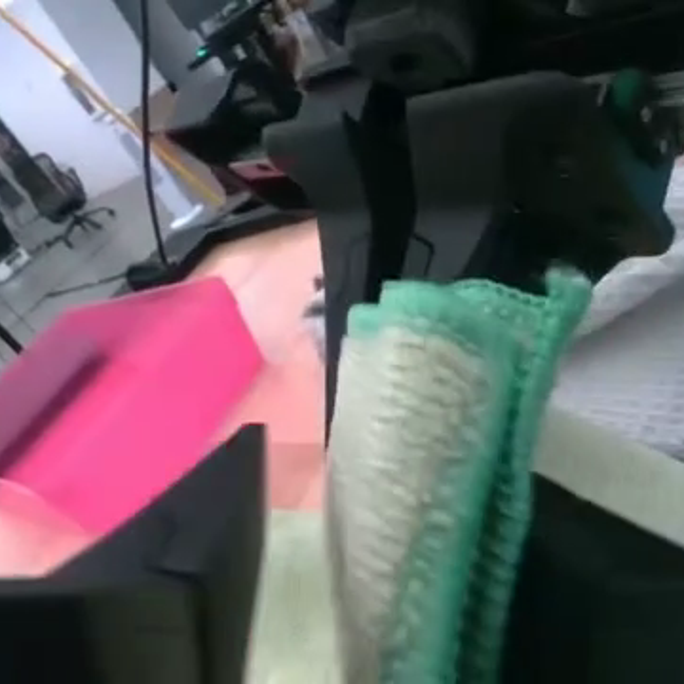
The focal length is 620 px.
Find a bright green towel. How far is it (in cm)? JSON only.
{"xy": [449, 348], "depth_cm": 7.0}
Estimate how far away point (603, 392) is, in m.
0.248
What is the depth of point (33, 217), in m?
4.800
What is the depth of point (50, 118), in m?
4.812
